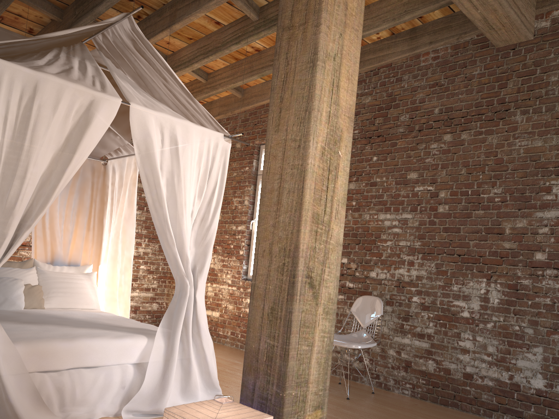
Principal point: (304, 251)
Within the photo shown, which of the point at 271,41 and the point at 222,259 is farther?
the point at 222,259

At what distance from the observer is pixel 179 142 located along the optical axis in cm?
347

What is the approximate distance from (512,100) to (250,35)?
2.48 meters

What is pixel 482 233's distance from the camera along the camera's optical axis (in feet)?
13.7

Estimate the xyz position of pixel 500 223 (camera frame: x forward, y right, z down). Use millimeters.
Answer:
(4069, 1662, -234)

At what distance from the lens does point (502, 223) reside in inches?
160

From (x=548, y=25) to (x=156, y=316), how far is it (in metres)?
6.13

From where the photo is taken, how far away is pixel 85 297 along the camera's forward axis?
16.1 feet

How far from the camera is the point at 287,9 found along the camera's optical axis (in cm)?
219

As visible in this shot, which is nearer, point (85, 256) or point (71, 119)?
point (71, 119)

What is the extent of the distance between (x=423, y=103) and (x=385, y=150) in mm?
577

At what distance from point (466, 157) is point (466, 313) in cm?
139

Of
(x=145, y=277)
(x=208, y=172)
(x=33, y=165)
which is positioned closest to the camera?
(x=33, y=165)

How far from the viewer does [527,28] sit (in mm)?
3788

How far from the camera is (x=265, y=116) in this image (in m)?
6.25

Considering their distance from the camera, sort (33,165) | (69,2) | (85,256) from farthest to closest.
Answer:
(85,256) > (69,2) > (33,165)

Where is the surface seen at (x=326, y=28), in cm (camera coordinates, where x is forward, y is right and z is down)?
(206, 10, -95)

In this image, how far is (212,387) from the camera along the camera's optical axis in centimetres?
373

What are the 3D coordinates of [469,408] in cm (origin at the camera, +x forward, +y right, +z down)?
(410, 142, 134)

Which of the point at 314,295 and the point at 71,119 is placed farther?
the point at 71,119

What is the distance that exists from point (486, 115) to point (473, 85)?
328 mm

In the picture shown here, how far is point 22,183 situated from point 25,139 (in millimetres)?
250

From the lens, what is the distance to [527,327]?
384 cm
